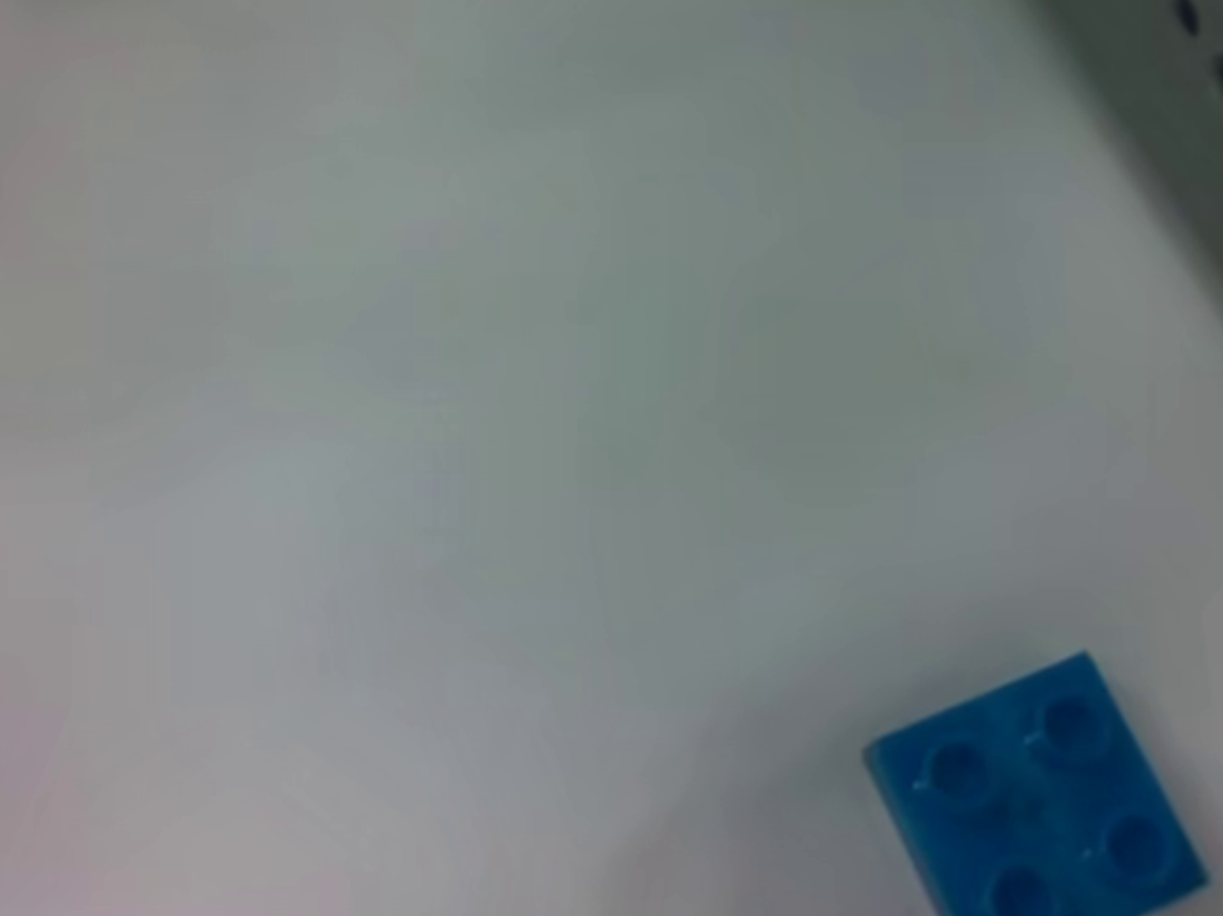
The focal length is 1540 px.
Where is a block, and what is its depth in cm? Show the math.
Location: (1036, 800)
Opposite edges: (920, 872), (1147, 763)
Size in pixels = √((1147 − 920)² + (872 − 763)²) = 252 px
Real size ≈ 3.2 cm
Depth = focal length × real size / size in pixels = 1540 × 3.2 / 252 = 19.6 cm
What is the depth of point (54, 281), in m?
0.235
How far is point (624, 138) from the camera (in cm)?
24.4
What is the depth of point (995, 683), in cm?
21.2
